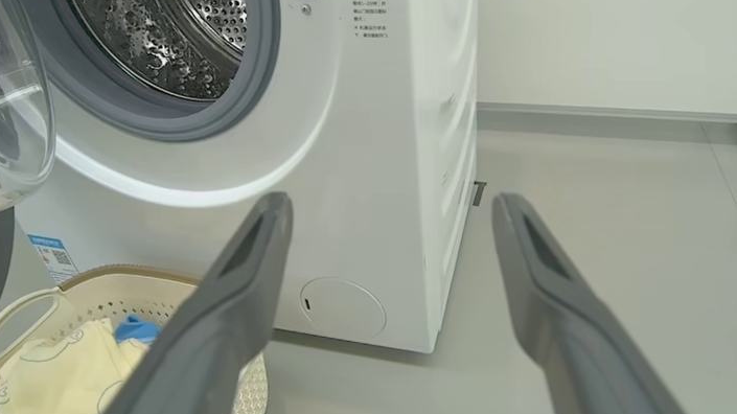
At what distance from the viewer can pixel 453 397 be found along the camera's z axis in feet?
2.038

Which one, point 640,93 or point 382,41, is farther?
point 640,93

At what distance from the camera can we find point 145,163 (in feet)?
1.992

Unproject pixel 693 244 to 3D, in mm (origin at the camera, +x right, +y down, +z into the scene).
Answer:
(515, 59, 805)

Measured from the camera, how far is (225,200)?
58.1 cm

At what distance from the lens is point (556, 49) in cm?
99.1

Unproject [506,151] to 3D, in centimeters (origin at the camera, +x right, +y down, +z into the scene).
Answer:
(29.5, -12.1, 110.0)

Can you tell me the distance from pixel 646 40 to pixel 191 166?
0.841m

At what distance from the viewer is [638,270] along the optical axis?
77.0 centimetres

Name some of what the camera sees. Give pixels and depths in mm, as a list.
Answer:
- white washing machine (383, 100): 461 mm
- cream basket (16, 319): 578 mm

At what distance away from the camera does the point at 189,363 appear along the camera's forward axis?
0.073m

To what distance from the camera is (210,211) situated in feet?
1.946

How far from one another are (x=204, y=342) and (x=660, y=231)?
2.982 ft

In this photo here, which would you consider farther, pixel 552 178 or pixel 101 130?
pixel 552 178

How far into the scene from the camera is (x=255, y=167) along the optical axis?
0.560 metres

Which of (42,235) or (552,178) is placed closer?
(42,235)

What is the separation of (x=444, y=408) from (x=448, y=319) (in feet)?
0.468

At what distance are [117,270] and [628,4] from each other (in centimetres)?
94.1
